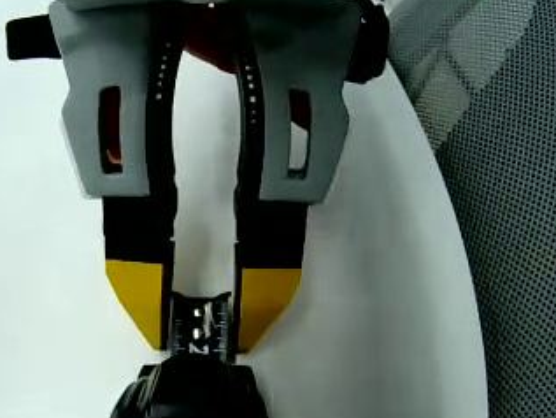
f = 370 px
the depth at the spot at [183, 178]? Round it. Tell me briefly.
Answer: Maybe 19 cm.
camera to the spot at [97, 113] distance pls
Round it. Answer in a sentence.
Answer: I'd say 10 cm.
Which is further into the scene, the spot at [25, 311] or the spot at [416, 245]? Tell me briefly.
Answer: Probably the spot at [416, 245].
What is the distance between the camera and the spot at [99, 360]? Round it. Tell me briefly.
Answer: Approximately 14 cm.
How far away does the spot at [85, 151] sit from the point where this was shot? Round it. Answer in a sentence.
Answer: The depth is 11 cm.
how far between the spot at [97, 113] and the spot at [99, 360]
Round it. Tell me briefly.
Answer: Around 11 cm.
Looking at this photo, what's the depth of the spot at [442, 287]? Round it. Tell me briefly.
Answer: Roughly 19 cm.
